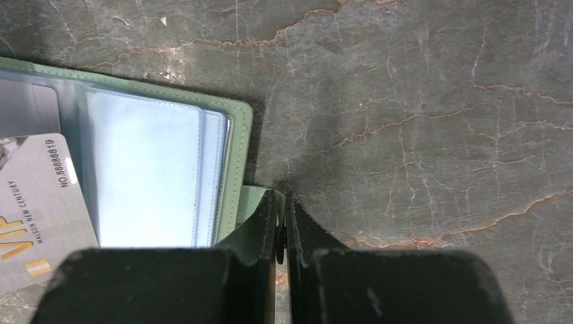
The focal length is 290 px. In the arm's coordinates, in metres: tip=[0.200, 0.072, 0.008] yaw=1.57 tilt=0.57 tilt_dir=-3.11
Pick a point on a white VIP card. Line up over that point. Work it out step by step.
White VIP card: pixel (46, 229)
Spot straight below the gripper: (282, 191)
Gap right in the image ≈ -0.114 m
Gap up in the image ≈ -0.013 m
Image right, in the arm's axes = (cos(yaw), sin(yaw)) = (cos(1.57), sin(1.57)) = (0.001, 1.000)
Image up, in the arm's axes = (-sin(yaw), cos(yaw)) = (-1.000, 0.001)
Move = gap right × image right + gap up × image up = -0.114 × (0.001, 1.000) + (-0.013) × (-1.000, 0.001) = (0.013, -0.114) m
Goal = tip + move = (0.200, 0.072) + (0.013, -0.114) = (0.213, -0.042) m
Distance to move = √(0.013² + (-0.114)²) = 0.115 m
Lined up before moving (within 0.02 m)? 0.115 ≥ 0.02, so no
